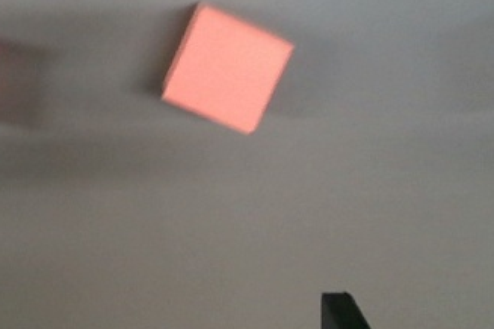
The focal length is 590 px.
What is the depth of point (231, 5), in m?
0.398
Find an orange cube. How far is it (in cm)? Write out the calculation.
Pixel: (227, 65)
Endpoints: (179, 49), (273, 90)
Size in the image = √((273 - 179)² + (90 - 49)²) = 103 px
True size ≈ 6.1 cm
Distance = focal length × true size / size in the image = 590 × 6.1 / 103 = 34.9 cm
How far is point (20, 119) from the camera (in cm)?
41.6
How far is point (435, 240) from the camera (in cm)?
44.1
